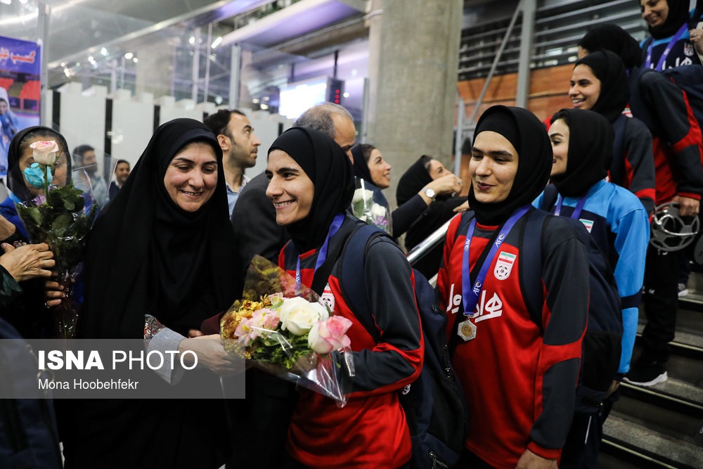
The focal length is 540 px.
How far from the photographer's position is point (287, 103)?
26.7ft

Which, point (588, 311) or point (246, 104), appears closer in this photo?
point (588, 311)

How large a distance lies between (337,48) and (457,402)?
41.5 feet

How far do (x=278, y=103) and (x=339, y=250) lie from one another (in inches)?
270

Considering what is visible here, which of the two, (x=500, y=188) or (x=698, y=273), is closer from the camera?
(x=500, y=188)

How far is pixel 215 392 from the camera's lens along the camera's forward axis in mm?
1837

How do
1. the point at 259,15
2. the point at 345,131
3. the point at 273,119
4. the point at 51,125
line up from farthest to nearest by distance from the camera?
the point at 259,15 > the point at 273,119 > the point at 51,125 > the point at 345,131

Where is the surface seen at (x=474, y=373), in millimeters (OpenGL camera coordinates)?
(415, -469, -1809)

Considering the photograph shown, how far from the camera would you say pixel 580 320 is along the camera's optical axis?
5.30 feet

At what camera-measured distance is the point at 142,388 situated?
68.4 inches

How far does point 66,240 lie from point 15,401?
98cm

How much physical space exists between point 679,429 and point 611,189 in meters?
1.56

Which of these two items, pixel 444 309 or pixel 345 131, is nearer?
pixel 444 309

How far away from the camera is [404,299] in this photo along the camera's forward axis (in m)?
1.52

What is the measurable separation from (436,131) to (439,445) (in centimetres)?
566

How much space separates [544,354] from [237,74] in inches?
278

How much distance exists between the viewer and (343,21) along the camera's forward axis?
13.2 metres

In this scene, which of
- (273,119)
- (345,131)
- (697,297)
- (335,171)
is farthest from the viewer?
(273,119)

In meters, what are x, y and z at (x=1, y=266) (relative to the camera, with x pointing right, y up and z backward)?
(-1.11, -0.10, -1.70)

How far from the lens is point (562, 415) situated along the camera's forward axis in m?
1.59

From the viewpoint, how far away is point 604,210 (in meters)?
2.20

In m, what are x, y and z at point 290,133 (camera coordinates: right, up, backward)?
(-0.20, 0.33, -1.77)

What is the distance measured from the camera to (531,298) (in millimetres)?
1694
